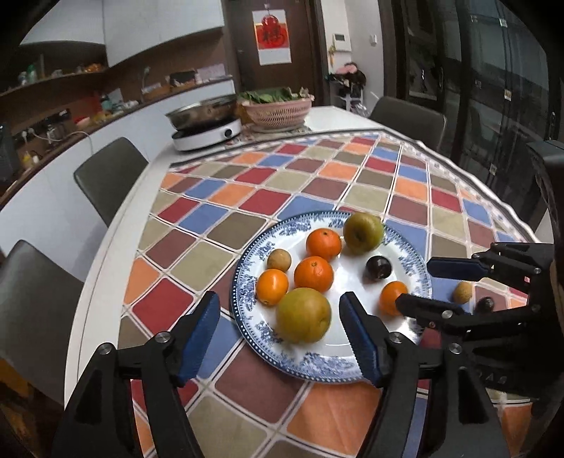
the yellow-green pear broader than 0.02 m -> Yes.
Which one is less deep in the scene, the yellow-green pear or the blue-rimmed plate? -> The yellow-green pear.
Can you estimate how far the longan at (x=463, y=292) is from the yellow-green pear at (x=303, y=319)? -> ~0.181 m.
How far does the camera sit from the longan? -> ~0.167 m.
